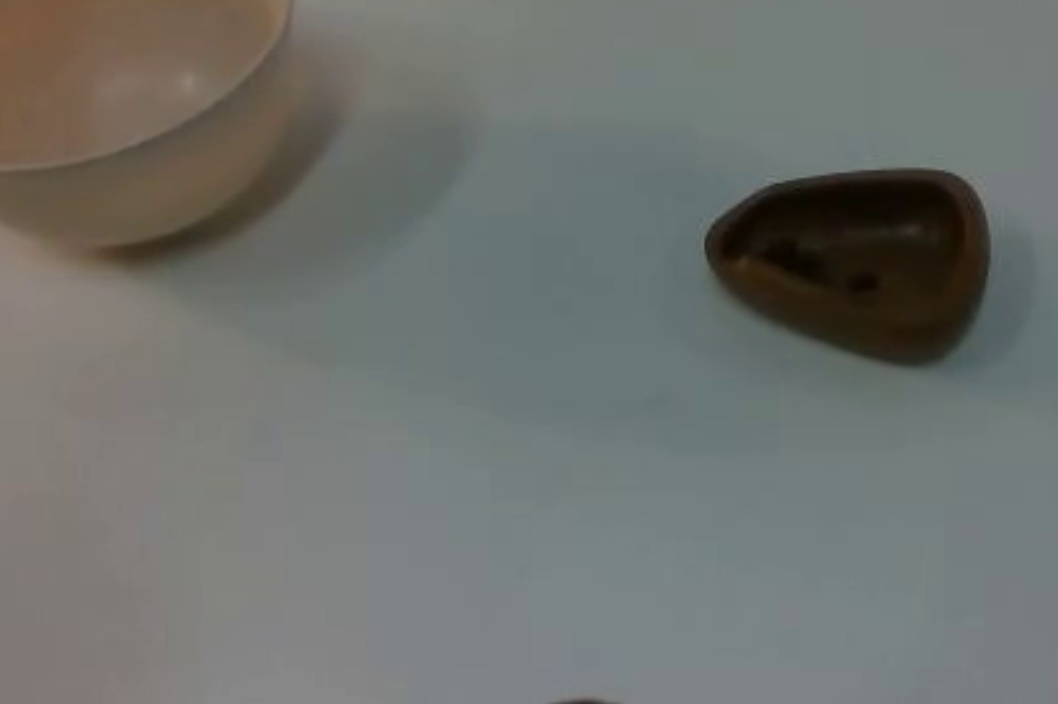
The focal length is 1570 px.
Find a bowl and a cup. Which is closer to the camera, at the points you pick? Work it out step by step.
Bowl: at (89, 73), depth ~ 61.3 cm
Cup: at (852, 261), depth ~ 53.3 cm
Depths: 53.3 < 61.3
Answer: cup
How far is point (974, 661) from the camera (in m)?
0.436
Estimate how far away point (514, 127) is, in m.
0.603
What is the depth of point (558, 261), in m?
0.553
